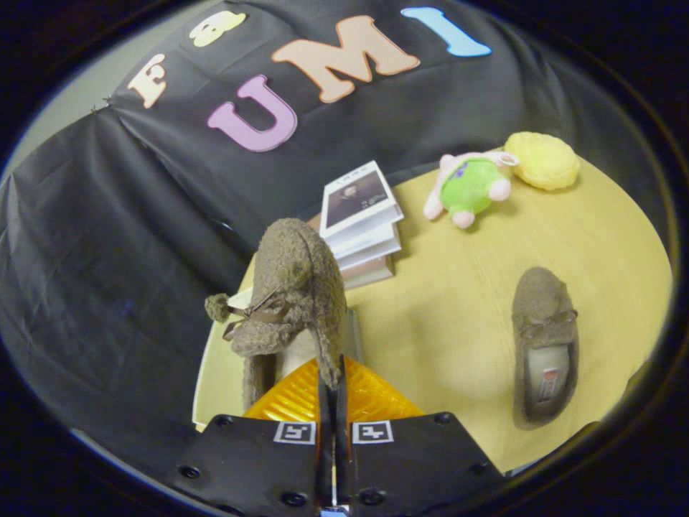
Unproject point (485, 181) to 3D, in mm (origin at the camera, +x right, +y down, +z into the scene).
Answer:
(248, -157, 339)

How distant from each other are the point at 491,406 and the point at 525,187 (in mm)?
495

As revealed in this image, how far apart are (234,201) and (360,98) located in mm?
711

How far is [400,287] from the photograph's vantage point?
415 mm

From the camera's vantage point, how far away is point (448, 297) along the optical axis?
34.5cm

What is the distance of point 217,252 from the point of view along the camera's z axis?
0.908 m

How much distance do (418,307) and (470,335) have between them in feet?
0.344

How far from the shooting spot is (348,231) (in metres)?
0.453

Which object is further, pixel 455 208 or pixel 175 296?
pixel 175 296

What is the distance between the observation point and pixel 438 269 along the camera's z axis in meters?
0.395

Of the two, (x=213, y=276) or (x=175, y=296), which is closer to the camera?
(x=175, y=296)

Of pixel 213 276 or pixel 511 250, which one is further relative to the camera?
pixel 213 276

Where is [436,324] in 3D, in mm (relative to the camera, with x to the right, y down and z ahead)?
(139, 114, 324)

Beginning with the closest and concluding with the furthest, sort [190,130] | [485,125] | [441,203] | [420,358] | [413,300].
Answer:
[420,358]
[413,300]
[441,203]
[485,125]
[190,130]

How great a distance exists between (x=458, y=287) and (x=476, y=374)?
163mm

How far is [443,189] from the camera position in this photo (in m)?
0.415

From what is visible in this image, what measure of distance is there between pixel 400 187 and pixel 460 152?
30.4 cm

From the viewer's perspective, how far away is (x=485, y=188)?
34.3 cm

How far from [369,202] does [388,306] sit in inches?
9.26

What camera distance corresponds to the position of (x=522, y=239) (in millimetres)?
328

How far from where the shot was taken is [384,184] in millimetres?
486

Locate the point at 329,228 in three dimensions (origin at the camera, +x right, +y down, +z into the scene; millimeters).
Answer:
(-32, -71, 482)

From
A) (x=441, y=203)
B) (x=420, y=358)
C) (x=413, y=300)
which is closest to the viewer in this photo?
(x=420, y=358)
